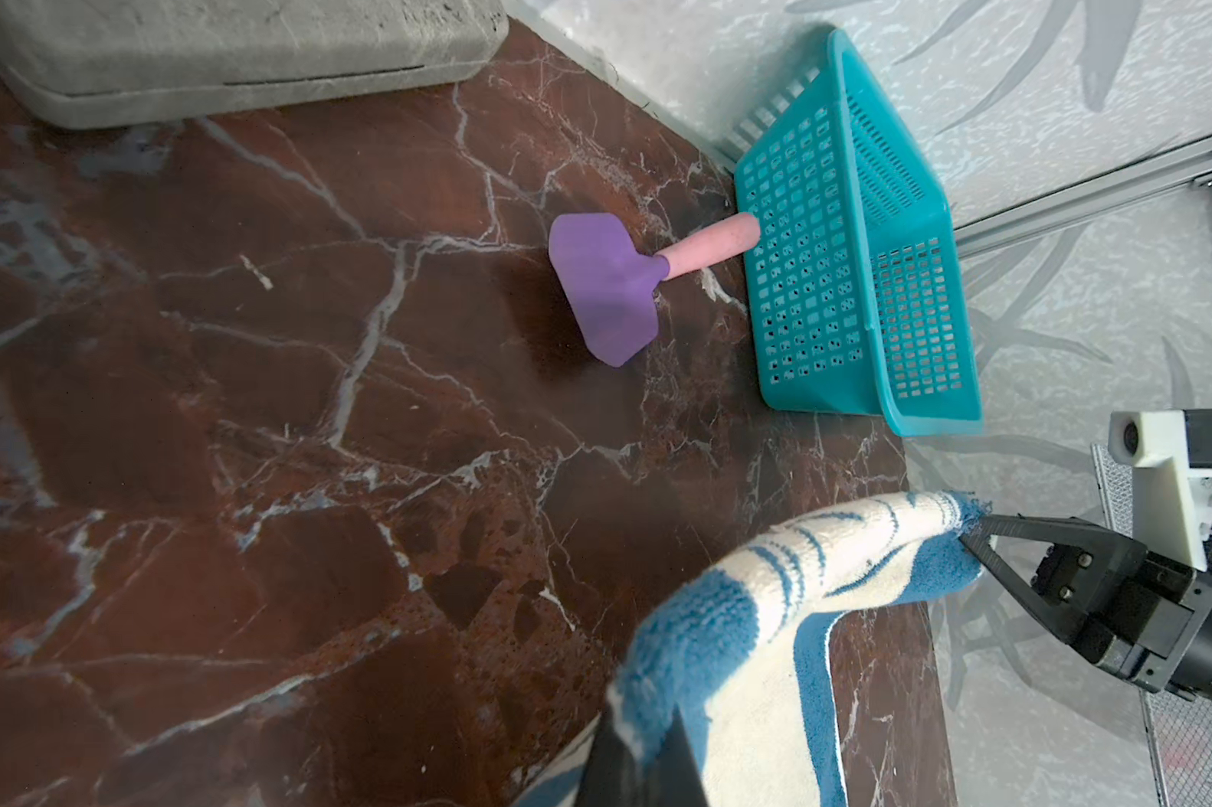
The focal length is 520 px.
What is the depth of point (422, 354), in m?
0.209
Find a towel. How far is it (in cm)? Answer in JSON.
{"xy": [727, 654], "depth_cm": 10.2}
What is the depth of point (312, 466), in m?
0.174
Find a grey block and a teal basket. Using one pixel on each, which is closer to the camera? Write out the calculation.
Grey block: at (109, 47), depth ≈ 12.6 cm
Teal basket: at (859, 325), depth ≈ 33.3 cm
Comparison: 12.6 < 33.3
Closer to the camera: grey block
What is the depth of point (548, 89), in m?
0.284
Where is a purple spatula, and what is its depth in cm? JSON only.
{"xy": [610, 277], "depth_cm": 27.5}
